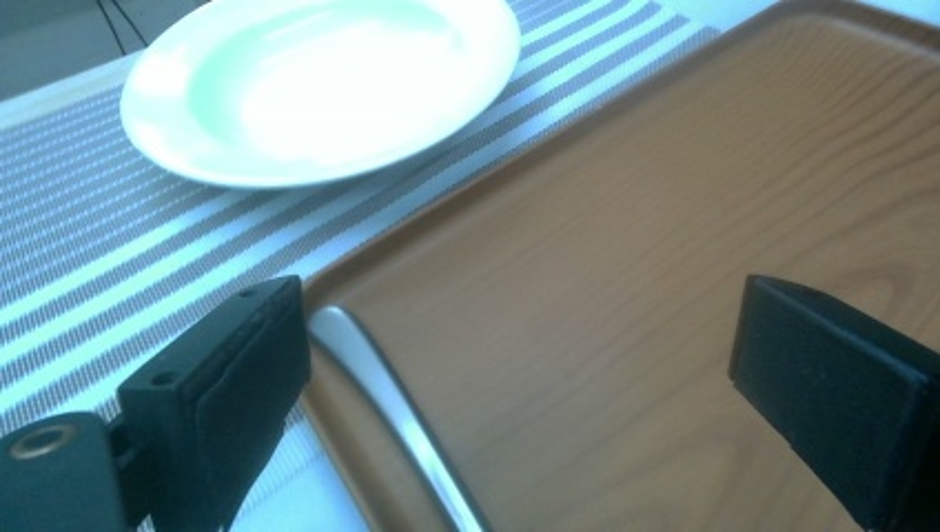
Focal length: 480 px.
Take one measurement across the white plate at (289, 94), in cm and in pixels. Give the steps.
True span: about 19.5 cm
Edges: (123, 94), (497, 94)
Span in pixels = 497 - 123 = 374 px
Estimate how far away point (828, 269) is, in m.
0.20
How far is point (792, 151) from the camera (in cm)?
23.7
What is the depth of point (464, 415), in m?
0.17
